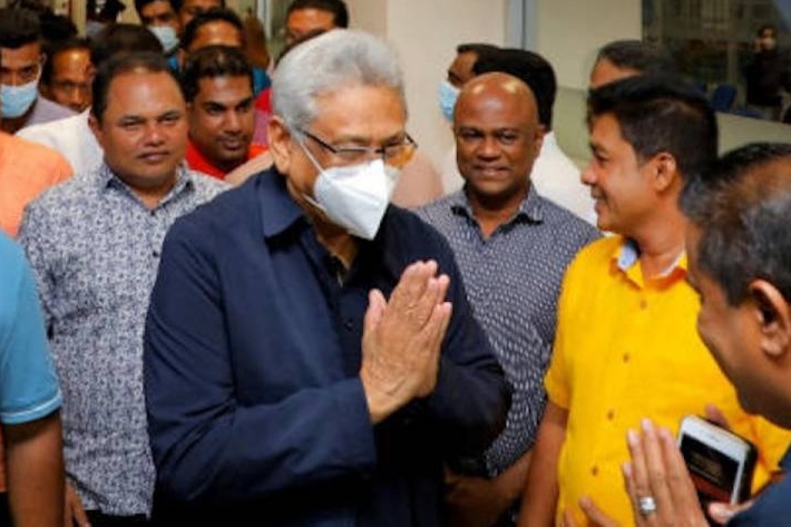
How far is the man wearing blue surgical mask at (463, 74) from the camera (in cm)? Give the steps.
Endpoints: (492, 44), (445, 119)
Physical span ≈ 31.7 cm
Apparent span = √((492 - 445)² + (119 - 44)²) = 89 px
Focal length ≈ 1190 px
Depth = focal length · physical span / apparent span = 1190 · 31.7 / 89 = 423.9 cm
